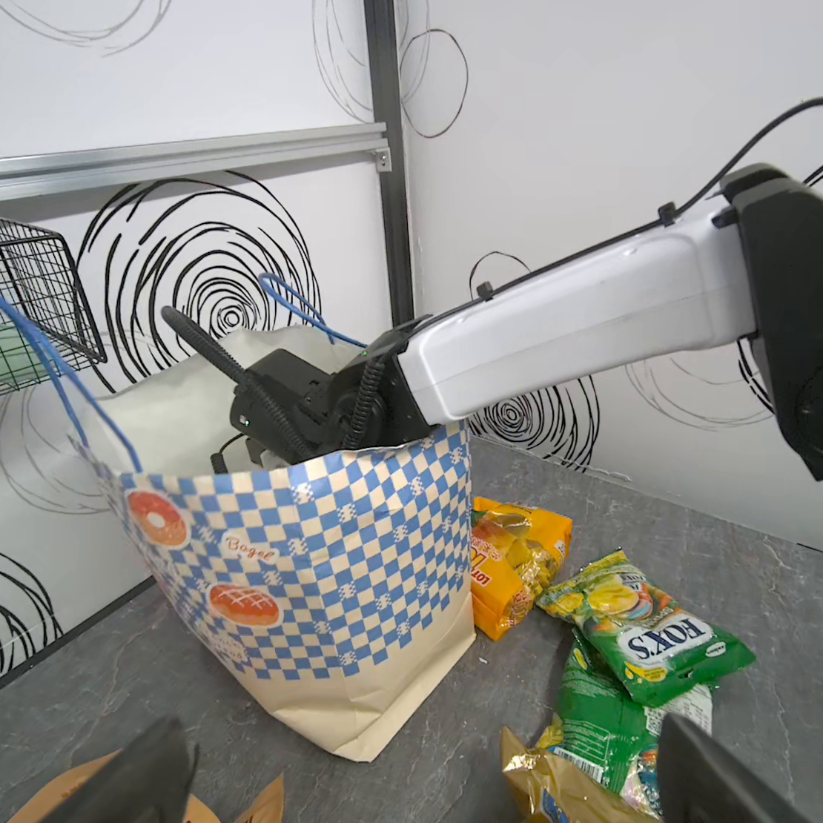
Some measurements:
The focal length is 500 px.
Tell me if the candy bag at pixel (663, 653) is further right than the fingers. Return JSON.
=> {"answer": true}
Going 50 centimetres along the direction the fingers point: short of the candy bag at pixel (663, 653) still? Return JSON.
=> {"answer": false}
